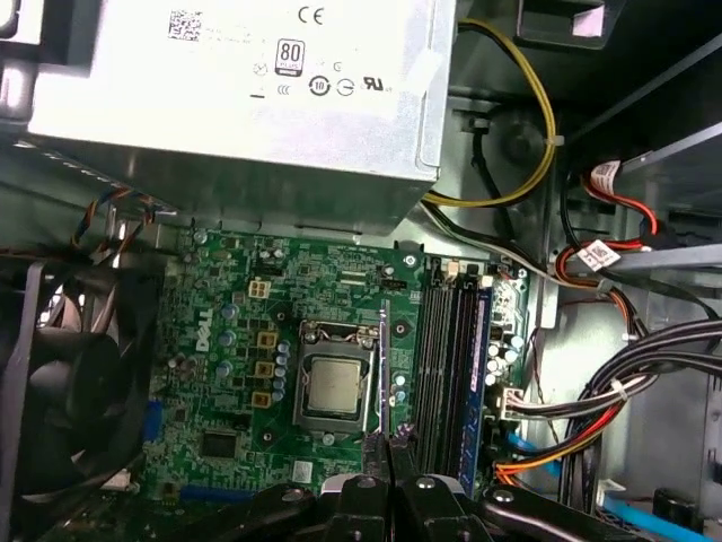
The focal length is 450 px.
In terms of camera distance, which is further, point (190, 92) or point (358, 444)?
point (358, 444)

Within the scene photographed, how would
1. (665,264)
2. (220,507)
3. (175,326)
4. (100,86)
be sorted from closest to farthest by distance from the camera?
1. (100,86)
2. (665,264)
3. (220,507)
4. (175,326)

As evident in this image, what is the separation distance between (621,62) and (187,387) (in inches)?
12.02

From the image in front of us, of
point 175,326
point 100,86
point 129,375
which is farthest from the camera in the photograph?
point 175,326

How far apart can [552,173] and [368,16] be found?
0.199 meters

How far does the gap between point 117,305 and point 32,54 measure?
102mm

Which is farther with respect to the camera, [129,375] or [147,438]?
[147,438]

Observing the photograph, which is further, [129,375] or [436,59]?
[129,375]

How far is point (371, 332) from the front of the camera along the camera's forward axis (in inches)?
10.95

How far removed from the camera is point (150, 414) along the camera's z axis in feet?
0.891

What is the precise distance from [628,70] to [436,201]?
0.397 ft

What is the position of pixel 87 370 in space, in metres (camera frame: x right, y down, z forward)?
(-0.106, 0.036, 0.172)

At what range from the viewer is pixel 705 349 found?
21.6 cm

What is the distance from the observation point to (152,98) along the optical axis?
139mm

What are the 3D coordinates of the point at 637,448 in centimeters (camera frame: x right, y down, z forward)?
(19.2, 11.8, 30.5)

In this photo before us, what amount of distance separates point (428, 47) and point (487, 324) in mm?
157

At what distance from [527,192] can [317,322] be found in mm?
143

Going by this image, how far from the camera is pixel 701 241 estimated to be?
295 mm

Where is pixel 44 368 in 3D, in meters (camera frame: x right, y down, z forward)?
(-0.109, 0.032, 0.153)

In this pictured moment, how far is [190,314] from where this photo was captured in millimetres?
278

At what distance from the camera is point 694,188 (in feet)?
0.789

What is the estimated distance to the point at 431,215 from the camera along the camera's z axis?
0.906 ft

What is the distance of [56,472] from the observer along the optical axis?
16.7 centimetres
